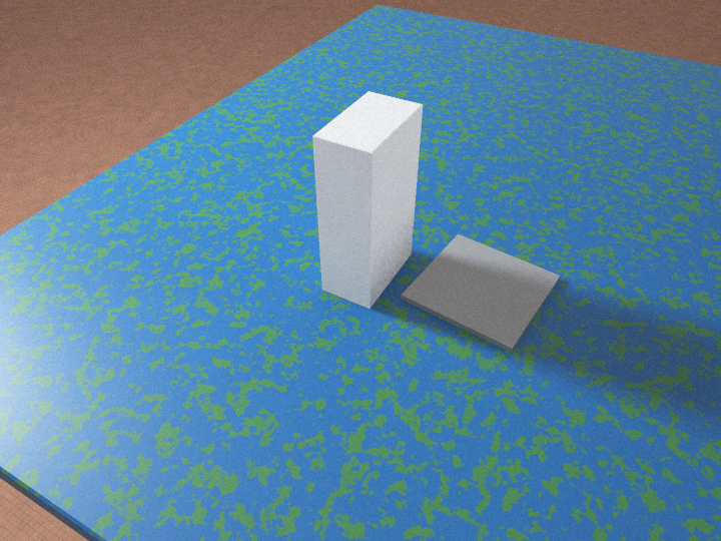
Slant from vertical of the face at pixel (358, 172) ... 0 degrees
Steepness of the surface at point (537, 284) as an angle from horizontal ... 0 degrees
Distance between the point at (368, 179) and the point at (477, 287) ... 16.8 cm
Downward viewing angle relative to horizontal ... 42 degrees
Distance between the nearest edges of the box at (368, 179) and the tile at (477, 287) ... 1.9 cm
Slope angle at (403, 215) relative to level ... 90 degrees
